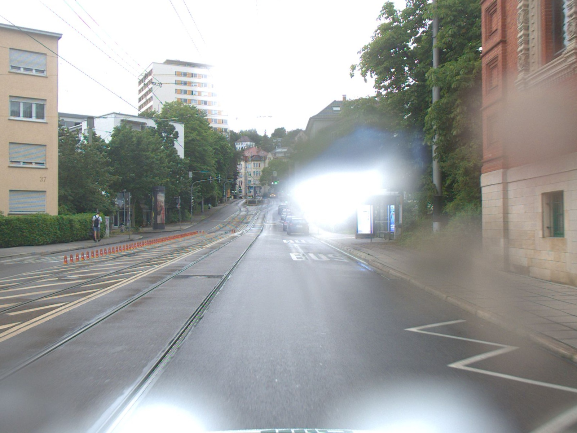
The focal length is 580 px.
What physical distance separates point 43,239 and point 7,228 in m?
2.39

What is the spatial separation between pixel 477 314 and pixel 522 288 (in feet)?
9.45

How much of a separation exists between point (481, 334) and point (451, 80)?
16765mm

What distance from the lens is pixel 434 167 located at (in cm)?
2597

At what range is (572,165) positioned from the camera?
39.8 feet

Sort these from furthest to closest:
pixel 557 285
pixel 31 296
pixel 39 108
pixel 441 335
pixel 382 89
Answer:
pixel 39 108, pixel 382 89, pixel 557 285, pixel 31 296, pixel 441 335

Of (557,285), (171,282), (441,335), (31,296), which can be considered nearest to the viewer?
(441,335)

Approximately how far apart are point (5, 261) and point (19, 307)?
14.4 meters

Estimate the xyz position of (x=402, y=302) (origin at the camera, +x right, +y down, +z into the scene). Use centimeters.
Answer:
(215, 154, 1101)

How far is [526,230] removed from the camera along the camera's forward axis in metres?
14.5

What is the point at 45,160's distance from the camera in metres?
36.4

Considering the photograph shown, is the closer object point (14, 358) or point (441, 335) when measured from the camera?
point (14, 358)

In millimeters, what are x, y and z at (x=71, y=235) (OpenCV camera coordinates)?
(-13427, 1095, 35704)

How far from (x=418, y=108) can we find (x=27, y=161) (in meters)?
23.7

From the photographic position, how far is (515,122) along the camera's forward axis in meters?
15.1

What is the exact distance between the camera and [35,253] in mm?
26341

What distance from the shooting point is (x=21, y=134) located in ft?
117

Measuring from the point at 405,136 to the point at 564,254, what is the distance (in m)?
15.8

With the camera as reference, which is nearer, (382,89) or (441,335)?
(441,335)

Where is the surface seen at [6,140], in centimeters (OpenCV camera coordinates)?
(-1713, -436, 3497)

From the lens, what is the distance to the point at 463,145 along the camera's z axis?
2283 centimetres

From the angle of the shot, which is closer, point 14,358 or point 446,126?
point 14,358

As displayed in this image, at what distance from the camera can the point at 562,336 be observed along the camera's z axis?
738cm
